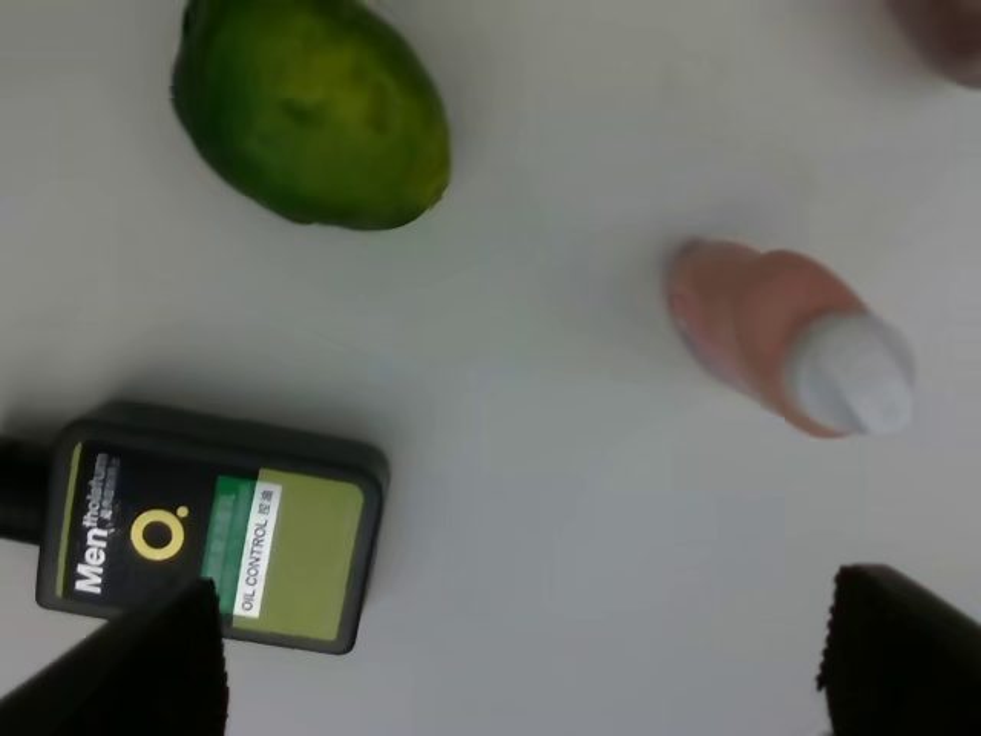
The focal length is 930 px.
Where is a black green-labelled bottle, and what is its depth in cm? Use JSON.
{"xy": [215, 526], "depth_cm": 30.1}
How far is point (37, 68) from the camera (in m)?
0.310
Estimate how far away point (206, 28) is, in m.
0.261
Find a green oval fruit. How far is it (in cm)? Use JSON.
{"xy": [310, 109], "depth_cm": 25.7}
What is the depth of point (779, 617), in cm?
35.1
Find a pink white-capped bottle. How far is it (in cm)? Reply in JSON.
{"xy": [782, 345], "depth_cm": 22.9}
